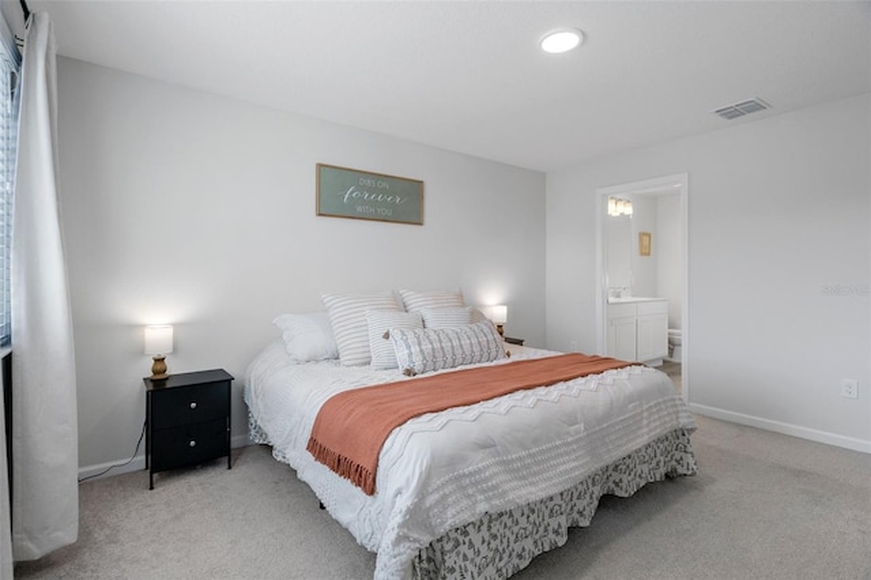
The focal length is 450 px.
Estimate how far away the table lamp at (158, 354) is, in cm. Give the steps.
Edges: (158, 324), (158, 379)
Real size ≈ 32.2 cm
Size in pixels = 379 - 324 = 55 px
Depth = focal length × real size / size in pixels = 450 × 32.2 / 55 = 263.5 cm
